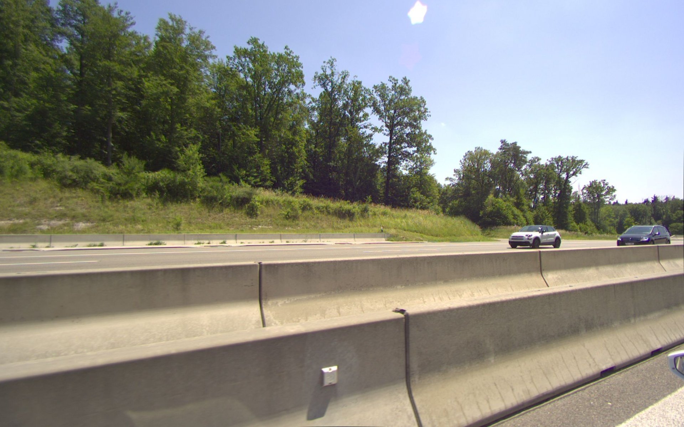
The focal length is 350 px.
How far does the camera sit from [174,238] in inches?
928

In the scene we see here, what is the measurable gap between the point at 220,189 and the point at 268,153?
1867 centimetres

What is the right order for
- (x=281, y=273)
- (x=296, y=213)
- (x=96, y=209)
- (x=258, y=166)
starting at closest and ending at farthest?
(x=281, y=273) → (x=96, y=209) → (x=296, y=213) → (x=258, y=166)

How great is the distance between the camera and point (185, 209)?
28.6 metres

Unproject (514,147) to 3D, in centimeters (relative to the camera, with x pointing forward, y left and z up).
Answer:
(7896, -3821, 1481)

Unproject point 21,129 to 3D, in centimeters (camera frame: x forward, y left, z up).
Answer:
(3486, 3216, 831)

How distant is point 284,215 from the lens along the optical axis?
32.6 meters

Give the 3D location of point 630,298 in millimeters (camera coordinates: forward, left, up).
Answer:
(4191, -3411, -941)

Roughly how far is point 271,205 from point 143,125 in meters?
22.1

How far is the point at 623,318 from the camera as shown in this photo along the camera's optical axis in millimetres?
4022

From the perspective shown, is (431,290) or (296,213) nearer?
(431,290)

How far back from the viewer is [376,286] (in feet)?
17.2

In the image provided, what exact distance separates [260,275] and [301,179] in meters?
43.7

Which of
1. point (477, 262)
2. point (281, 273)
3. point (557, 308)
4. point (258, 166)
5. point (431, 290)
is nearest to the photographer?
point (557, 308)

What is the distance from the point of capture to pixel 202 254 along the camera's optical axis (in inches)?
596

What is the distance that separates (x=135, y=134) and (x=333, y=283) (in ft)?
154

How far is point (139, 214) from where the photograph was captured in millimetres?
26222

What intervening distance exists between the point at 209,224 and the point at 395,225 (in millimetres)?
17754

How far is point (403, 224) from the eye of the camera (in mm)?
35994

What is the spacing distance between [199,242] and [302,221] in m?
10.8

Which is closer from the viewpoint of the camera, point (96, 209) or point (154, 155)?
point (96, 209)

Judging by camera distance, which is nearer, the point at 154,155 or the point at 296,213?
the point at 296,213

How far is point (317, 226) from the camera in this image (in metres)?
32.3
